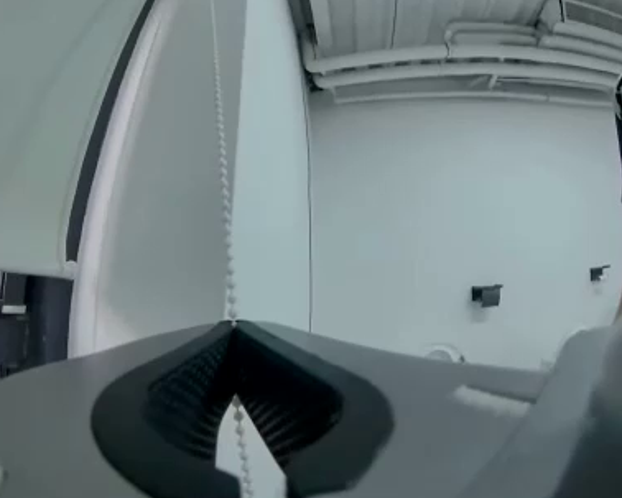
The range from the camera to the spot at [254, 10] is 0.28 m.
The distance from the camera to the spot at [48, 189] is 0.17 m.
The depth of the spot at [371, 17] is 1.31 m.
